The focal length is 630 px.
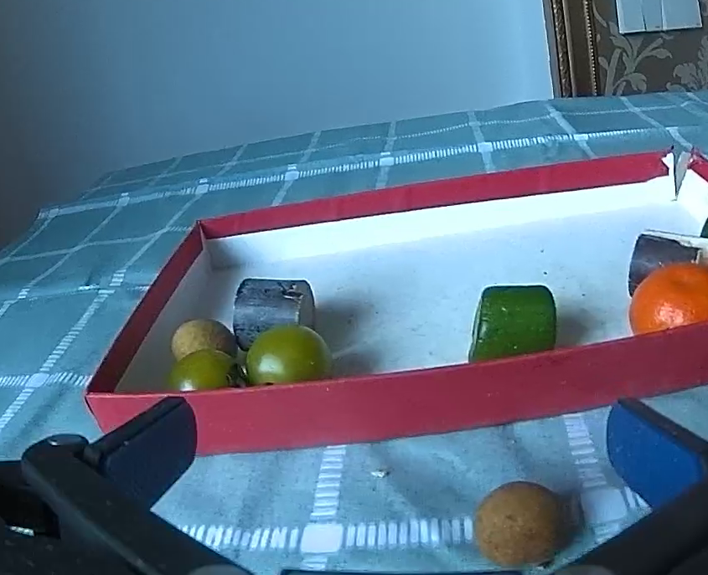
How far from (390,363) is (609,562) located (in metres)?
0.211

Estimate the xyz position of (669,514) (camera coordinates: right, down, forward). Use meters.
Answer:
(0.041, 0.031, 0.072)

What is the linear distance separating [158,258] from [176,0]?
56.1 cm

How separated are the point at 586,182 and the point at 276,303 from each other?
0.217m

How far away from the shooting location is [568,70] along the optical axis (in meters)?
0.872

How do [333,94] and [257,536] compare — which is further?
[333,94]

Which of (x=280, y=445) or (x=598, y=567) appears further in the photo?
(x=280, y=445)

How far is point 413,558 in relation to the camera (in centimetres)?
18.0

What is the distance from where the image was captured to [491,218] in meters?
0.380

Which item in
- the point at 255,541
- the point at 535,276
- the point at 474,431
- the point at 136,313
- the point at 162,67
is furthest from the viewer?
the point at 162,67

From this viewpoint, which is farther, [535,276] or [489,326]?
[535,276]

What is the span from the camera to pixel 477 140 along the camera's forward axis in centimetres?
59.8

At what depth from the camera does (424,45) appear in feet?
2.950

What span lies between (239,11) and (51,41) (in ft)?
0.962

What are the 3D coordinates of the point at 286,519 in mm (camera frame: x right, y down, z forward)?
(-24, 80, 205)

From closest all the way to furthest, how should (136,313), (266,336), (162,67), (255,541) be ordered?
1. (255,541)
2. (266,336)
3. (136,313)
4. (162,67)

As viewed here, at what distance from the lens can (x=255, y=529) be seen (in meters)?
0.203

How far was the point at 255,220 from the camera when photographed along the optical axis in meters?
0.394

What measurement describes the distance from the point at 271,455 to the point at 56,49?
2.719 feet

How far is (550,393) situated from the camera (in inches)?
8.49

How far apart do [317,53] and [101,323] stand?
2.104ft

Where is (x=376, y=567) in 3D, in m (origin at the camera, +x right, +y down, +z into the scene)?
(0.006, 0.087, 0.180)

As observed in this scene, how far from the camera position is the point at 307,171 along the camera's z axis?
58.1 centimetres
